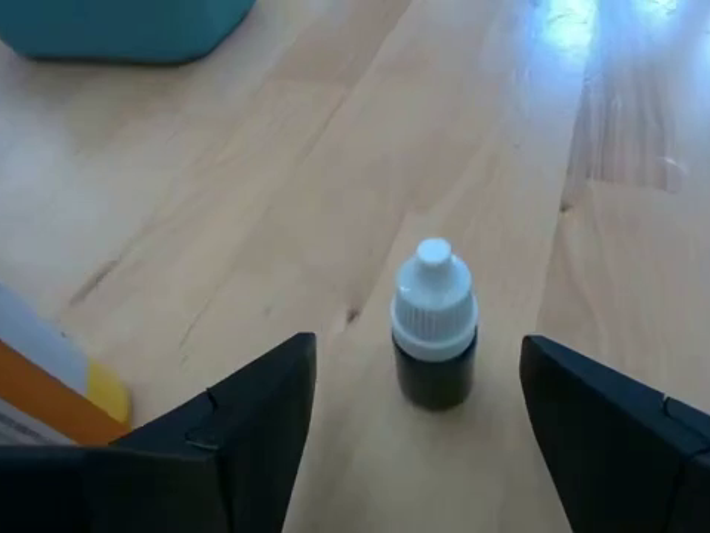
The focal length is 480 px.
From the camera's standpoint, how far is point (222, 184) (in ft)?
0.598

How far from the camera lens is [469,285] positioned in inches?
3.54

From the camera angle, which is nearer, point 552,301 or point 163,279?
point 552,301

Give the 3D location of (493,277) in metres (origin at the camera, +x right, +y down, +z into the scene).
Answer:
(0.040, 0.003, 0.138)

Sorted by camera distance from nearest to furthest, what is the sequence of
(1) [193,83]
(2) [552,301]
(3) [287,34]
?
(2) [552,301], (1) [193,83], (3) [287,34]

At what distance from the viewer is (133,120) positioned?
221 mm

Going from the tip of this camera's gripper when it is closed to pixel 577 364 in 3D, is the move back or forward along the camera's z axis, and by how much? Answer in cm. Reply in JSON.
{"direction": "back", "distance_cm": 2.3}

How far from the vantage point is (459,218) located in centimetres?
15.4

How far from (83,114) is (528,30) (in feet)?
0.705

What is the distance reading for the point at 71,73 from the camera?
0.260 metres

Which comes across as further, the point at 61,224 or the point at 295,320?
the point at 61,224

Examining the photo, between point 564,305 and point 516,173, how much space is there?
55mm

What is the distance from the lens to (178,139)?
0.674 feet

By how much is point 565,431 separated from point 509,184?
3.85 inches

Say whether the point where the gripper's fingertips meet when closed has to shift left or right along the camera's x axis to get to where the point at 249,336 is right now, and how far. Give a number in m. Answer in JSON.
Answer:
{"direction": "left", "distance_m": 0.044}

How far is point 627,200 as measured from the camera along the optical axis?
149 millimetres

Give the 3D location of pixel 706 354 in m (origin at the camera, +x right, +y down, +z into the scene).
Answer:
(0.087, 0.022, 0.114)

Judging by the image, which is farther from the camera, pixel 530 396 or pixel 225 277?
pixel 225 277

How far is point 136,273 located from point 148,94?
11.7cm

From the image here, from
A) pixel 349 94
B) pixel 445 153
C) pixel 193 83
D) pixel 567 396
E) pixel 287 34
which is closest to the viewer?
pixel 567 396

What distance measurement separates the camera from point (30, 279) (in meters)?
0.165

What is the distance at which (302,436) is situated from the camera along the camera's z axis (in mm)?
93

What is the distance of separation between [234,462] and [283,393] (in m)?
0.019

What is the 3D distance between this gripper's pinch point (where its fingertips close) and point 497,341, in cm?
2.8

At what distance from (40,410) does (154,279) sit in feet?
0.206

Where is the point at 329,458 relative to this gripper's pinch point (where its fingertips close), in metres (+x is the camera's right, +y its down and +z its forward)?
(-0.020, 0.025, 0.003)

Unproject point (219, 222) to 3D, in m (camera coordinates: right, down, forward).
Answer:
(-0.047, -0.015, 0.169)
